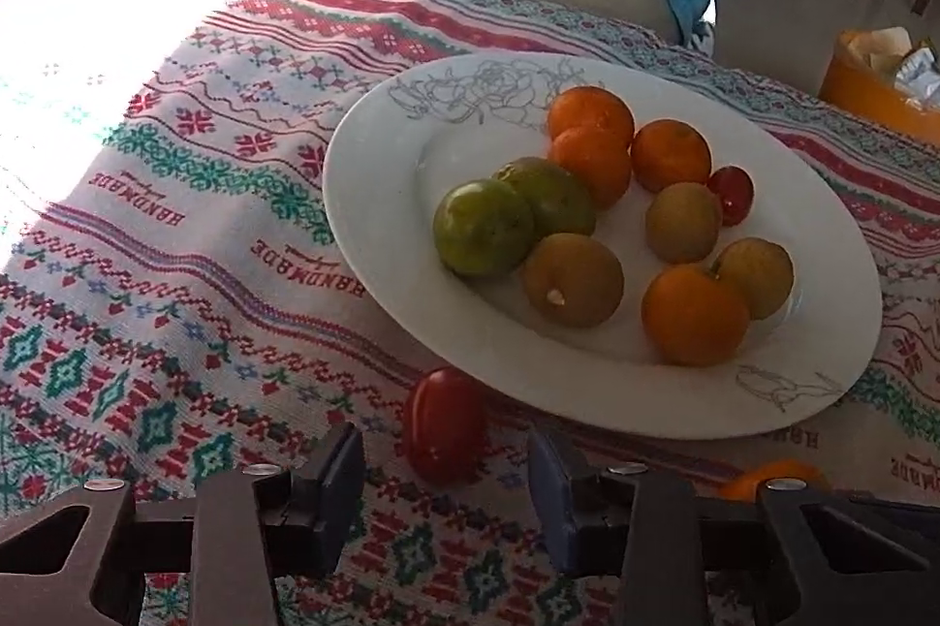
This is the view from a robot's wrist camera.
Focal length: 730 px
If your gaze crosses the photo side to side and lands on the orange at pixel (694, 314) later than the green fruit at pixel (485, 227), which edge is it heading toward, right or left? Answer: right
Which edge of the image, left or right, should be trimmed inward to remove the green fruit at pixel (485, 227) while keeping the orange at pixel (694, 314)? Answer: left
